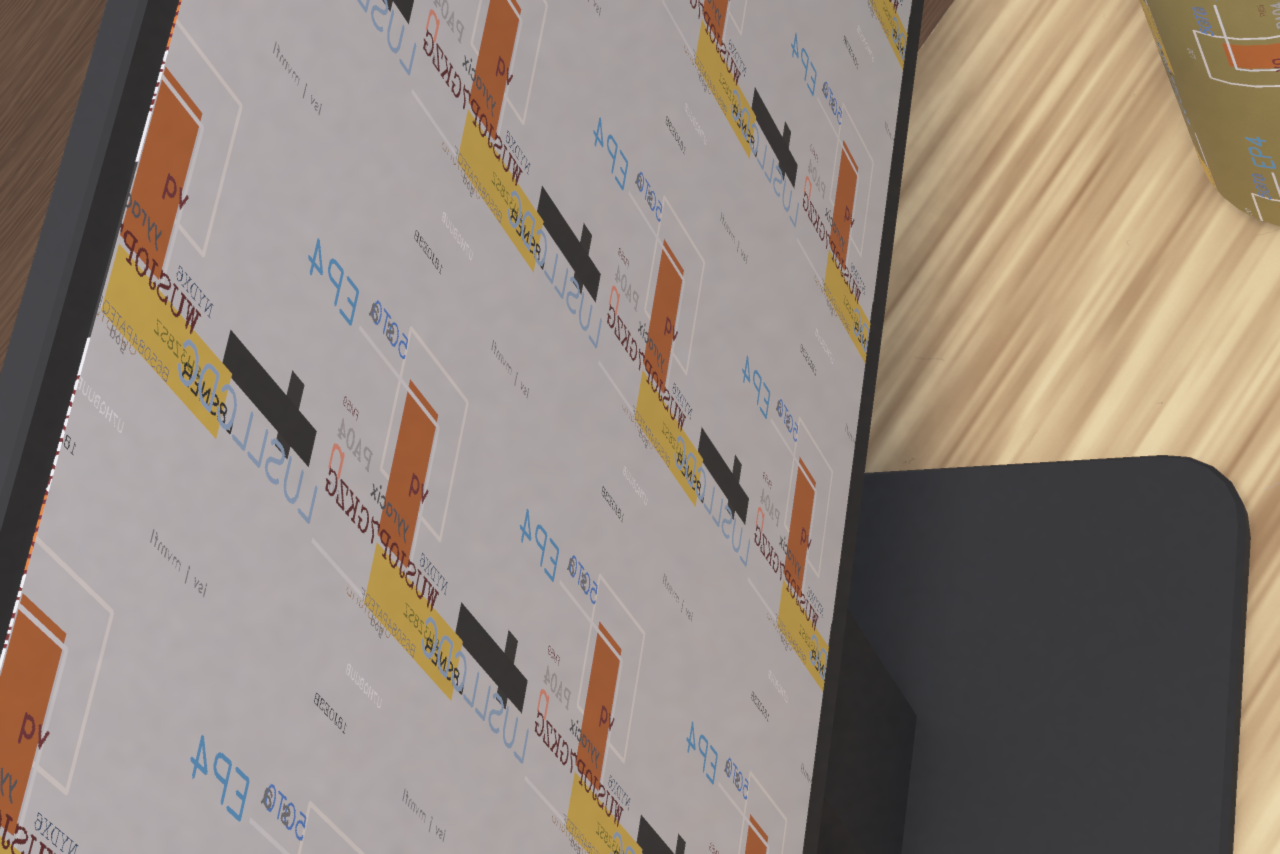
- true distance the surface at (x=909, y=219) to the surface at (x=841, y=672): 0.213 m
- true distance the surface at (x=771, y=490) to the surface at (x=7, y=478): 0.329 m
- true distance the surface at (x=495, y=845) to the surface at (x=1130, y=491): 0.351 m
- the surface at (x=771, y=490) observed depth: 0.777 m
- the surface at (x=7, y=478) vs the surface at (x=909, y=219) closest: The surface at (x=7, y=478)
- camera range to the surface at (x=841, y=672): 0.848 m
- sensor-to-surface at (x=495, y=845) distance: 0.619 m
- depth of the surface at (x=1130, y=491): 0.920 m
